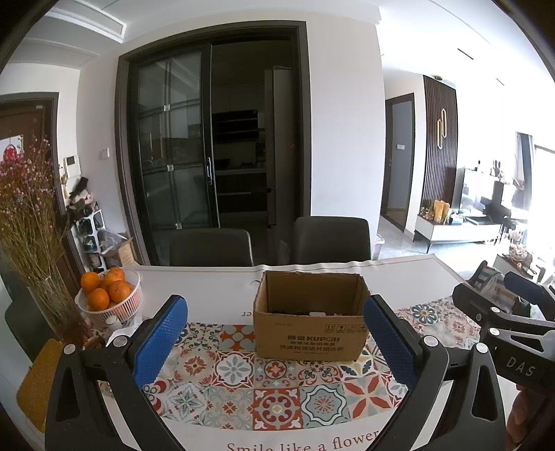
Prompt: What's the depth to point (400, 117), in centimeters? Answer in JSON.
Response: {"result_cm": 275.8}

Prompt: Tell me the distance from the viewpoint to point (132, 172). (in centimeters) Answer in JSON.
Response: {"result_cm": 149.3}

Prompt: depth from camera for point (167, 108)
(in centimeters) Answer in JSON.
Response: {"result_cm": 132.9}

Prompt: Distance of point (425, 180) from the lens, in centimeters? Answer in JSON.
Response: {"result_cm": 225.6}

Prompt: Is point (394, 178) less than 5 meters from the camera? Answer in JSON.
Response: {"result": true}

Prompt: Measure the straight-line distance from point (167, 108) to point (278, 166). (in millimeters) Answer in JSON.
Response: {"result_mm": 1067}

